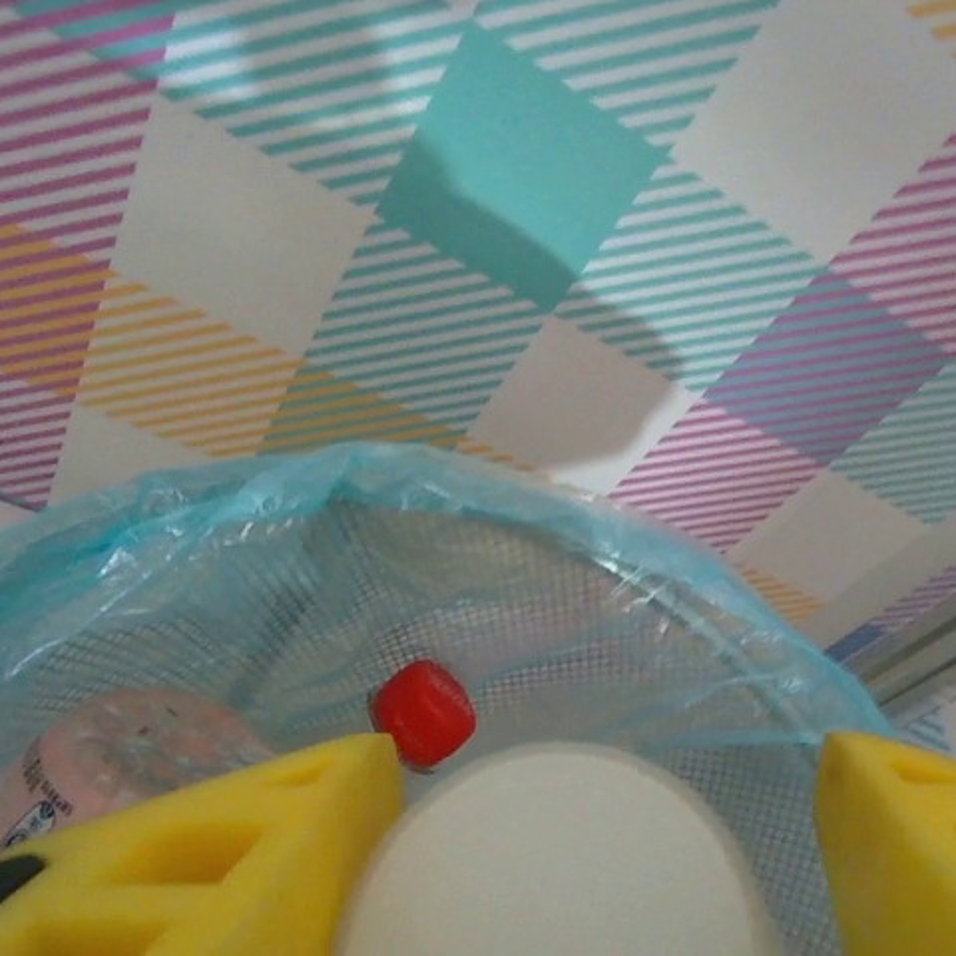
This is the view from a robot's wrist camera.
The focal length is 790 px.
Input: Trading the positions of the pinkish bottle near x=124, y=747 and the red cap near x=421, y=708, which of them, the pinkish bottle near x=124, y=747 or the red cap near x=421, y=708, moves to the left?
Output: the red cap
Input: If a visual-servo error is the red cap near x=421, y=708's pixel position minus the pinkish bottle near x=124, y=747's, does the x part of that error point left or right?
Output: right
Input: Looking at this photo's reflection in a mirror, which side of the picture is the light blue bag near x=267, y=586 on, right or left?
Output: right
